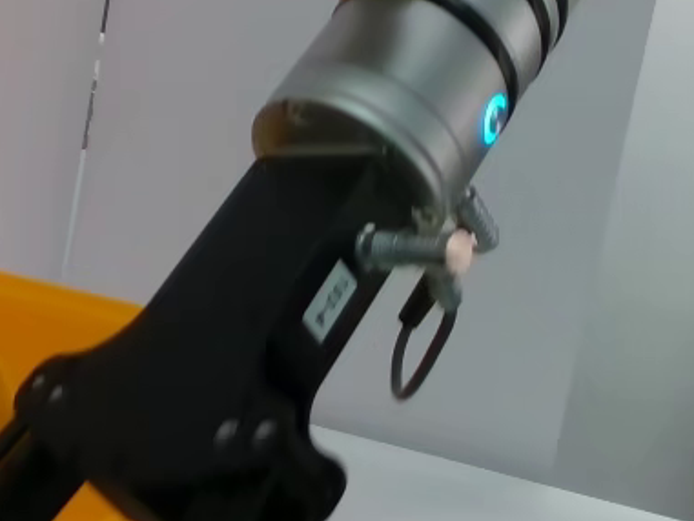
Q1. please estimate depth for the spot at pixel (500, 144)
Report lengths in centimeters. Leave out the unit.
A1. 79.1

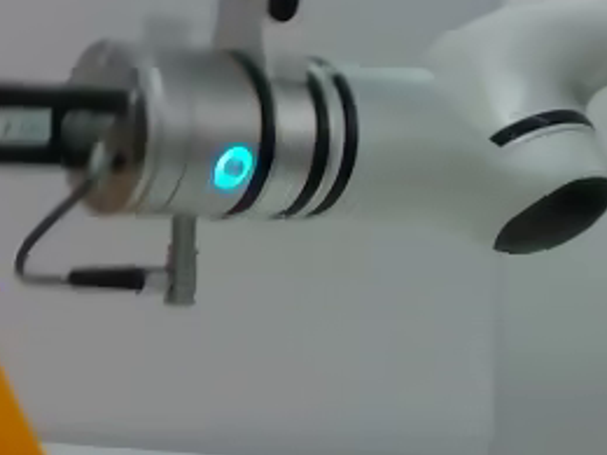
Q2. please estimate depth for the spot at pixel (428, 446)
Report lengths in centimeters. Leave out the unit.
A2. 85.1

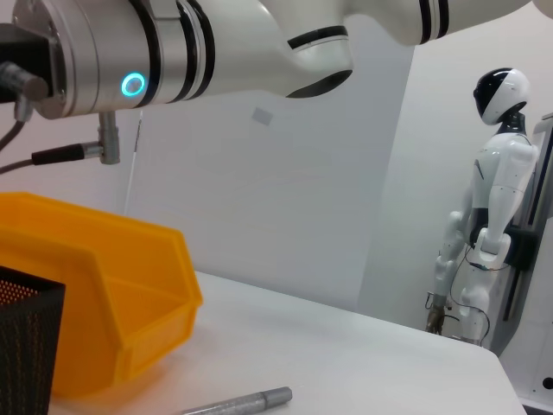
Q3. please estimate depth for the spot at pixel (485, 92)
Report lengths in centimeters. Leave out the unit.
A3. 194.1

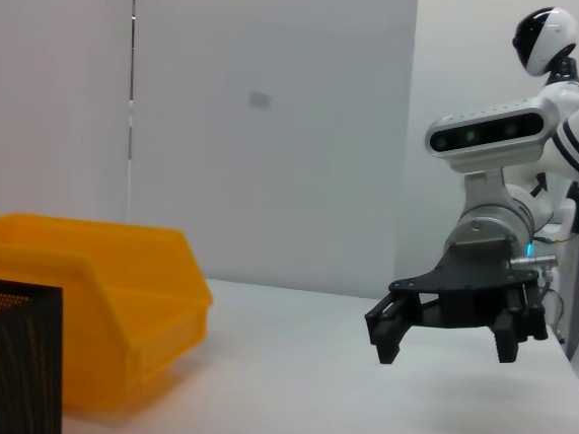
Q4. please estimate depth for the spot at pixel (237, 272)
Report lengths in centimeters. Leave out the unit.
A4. 88.6

